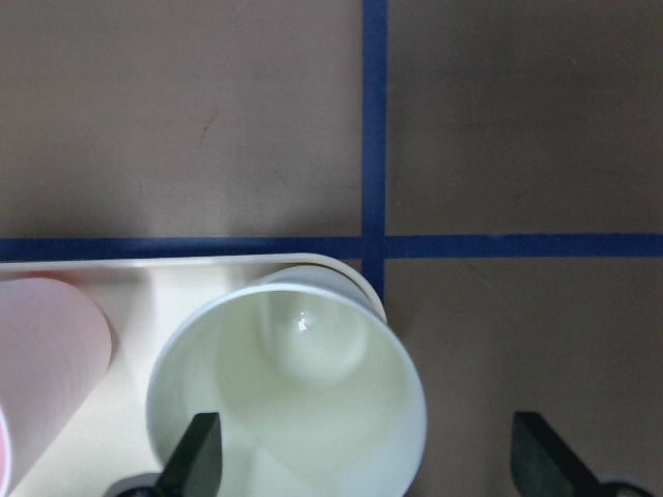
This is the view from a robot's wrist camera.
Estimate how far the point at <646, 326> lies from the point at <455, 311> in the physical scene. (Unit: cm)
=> Close to 8.4 centimeters.
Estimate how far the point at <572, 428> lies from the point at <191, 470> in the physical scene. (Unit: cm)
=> Close to 17.8 centimeters.
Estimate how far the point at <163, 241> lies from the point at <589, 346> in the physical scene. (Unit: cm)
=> Close to 19.3 centimeters.
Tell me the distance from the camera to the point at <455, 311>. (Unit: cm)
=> The depth is 21.0 centimeters.
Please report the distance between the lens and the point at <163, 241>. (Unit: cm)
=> Looks like 20.9 centimeters.
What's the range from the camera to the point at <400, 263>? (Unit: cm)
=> Depth: 20.8 centimeters.
